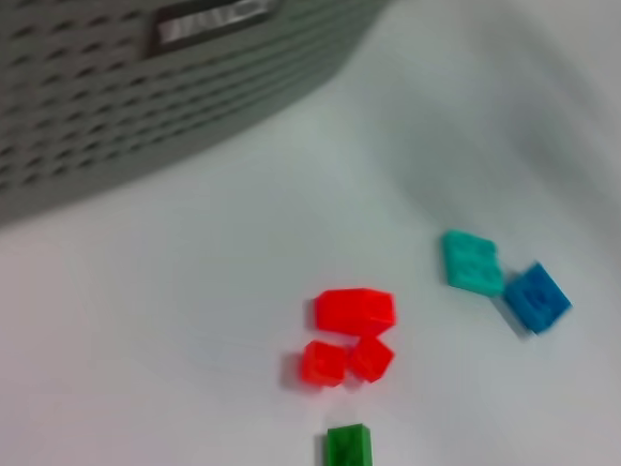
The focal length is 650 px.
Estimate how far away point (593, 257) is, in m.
0.43
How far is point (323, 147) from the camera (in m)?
0.35
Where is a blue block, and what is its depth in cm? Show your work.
Location: (534, 298)
Opposite edges: (518, 277), (554, 323)
Span in pixels = √((554 − 518)² + (323 − 277)²) = 58 px
True span ≈ 3.1 cm
Distance = focal length × true span / span in pixels = 650 × 3.1 / 58 = 34.7 cm
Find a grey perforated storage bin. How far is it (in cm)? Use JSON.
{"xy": [123, 78], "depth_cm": 19.8}
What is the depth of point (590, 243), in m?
0.44
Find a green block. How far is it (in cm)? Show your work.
Location: (349, 444)
Opposite edges: (327, 460), (372, 460)
Span in pixels = 372 − 327 = 45 px
True span ≈ 1.8 cm
Distance = focal length × true span / span in pixels = 650 × 1.8 / 45 = 26.0 cm
